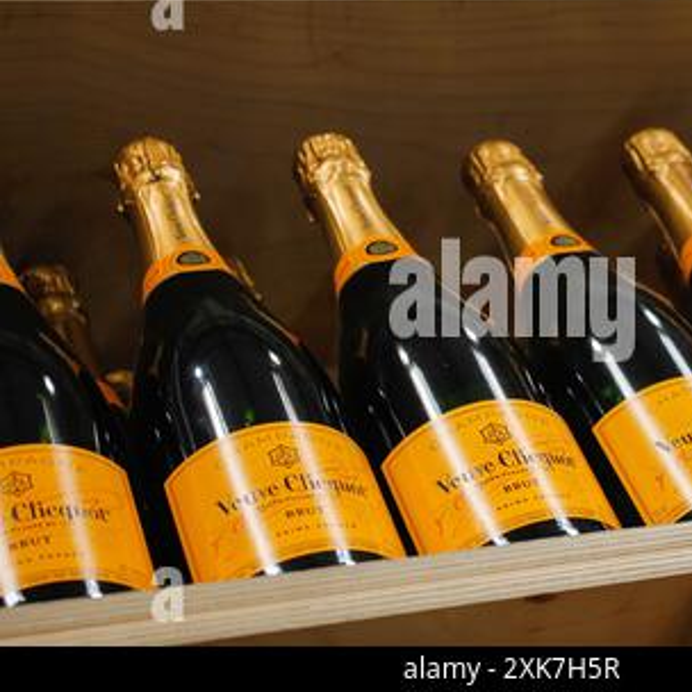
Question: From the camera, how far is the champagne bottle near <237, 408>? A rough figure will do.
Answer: ~769 mm.

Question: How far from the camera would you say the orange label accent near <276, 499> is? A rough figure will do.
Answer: ~684 mm.

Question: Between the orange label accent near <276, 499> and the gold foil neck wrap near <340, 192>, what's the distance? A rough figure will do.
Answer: ~214 mm.

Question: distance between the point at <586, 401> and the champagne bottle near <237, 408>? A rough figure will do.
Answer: ~161 mm.

